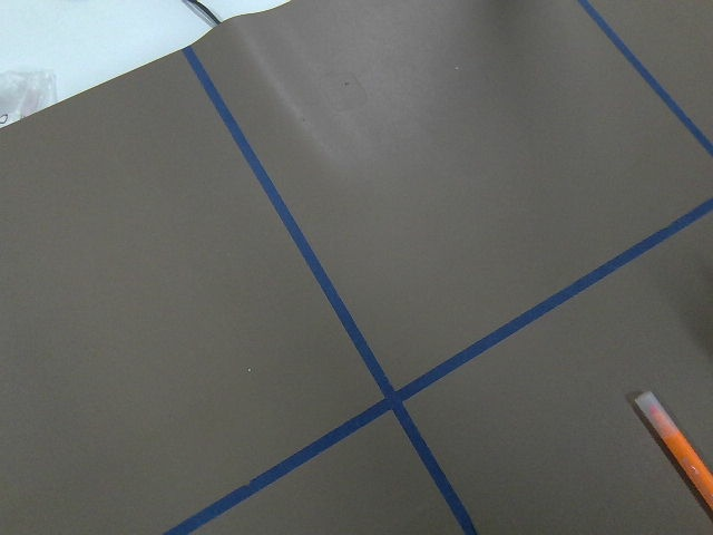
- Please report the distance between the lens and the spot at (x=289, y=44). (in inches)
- About 20.8 inches.
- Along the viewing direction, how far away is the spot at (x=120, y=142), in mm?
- Estimated at 491 millimeters.
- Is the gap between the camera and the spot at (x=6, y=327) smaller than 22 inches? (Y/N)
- Y
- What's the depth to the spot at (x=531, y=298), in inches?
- 18.3 inches or so.
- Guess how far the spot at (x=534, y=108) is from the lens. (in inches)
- Roughly 20.4 inches from the viewpoint.
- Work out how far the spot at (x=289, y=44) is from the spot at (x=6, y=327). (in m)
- Best guess: 0.373 meters.
